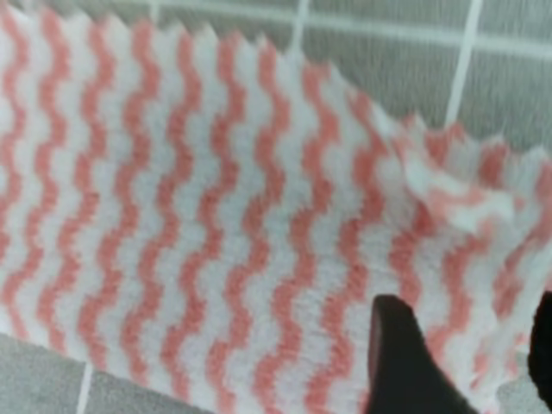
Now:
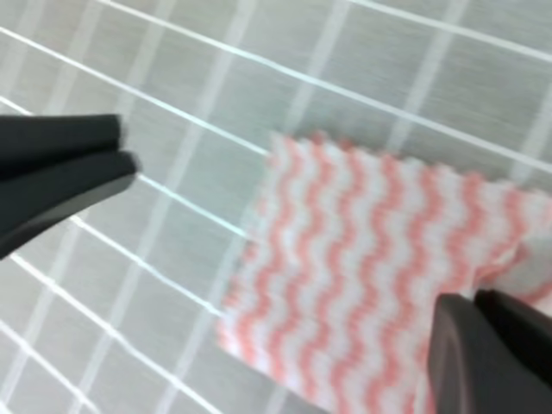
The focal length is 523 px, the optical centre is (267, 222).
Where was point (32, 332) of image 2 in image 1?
out of view
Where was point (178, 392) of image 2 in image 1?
out of view
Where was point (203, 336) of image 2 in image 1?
out of view
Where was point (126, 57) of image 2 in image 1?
out of view
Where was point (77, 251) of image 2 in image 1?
out of view
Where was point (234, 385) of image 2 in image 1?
out of view
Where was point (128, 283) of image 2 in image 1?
out of view
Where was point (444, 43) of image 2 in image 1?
out of view
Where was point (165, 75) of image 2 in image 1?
out of view
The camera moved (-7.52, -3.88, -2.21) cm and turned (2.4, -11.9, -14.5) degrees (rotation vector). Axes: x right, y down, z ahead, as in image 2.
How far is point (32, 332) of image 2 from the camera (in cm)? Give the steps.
Same point in image 1: out of view, so can't triangulate
Estimated depth ≈ 31.0 cm
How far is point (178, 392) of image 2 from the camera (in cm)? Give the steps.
Same point in image 1: out of view, so can't triangulate
Estimated depth ≈ 26.5 cm
